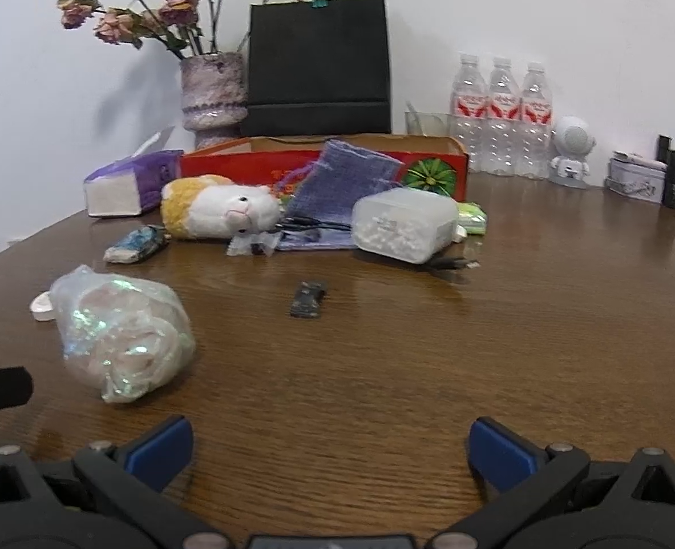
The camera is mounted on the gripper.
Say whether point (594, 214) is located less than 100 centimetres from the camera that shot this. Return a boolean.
True

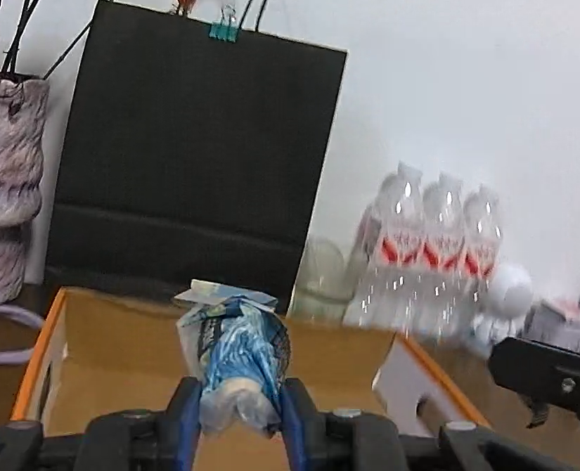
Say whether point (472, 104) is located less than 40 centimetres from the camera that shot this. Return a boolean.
False

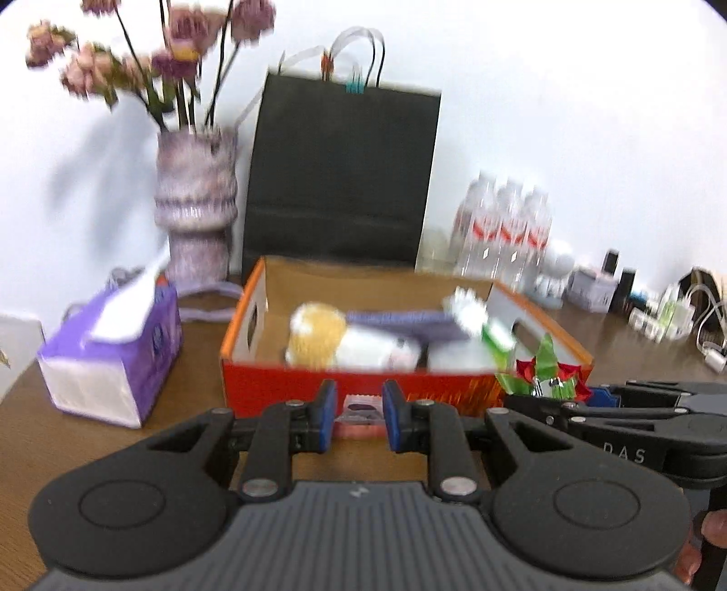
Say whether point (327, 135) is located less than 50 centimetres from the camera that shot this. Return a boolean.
True

